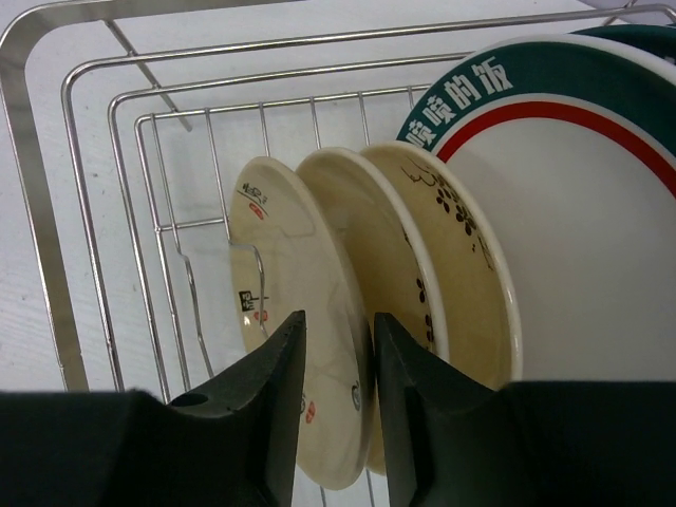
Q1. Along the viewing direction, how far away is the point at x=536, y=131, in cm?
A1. 15.6

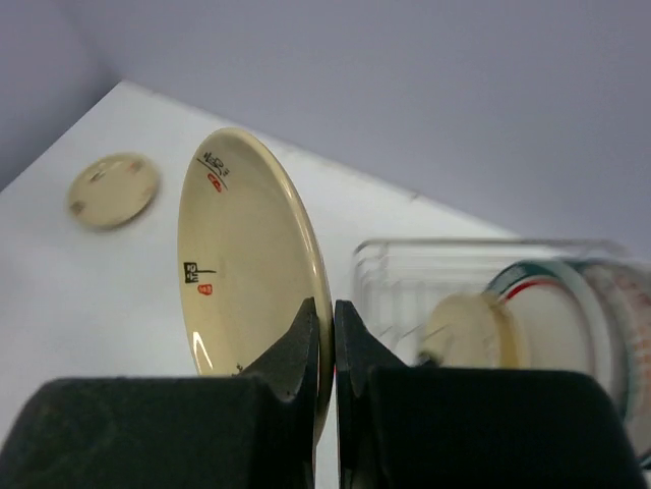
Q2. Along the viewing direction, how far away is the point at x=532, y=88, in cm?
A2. 40.7

